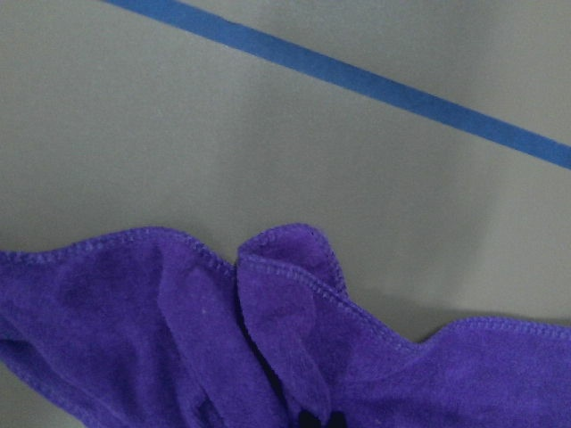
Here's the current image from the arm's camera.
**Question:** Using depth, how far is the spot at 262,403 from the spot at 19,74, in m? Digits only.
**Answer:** 0.159

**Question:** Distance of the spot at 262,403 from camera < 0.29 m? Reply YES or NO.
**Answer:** YES

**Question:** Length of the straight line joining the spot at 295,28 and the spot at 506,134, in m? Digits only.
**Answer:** 0.106

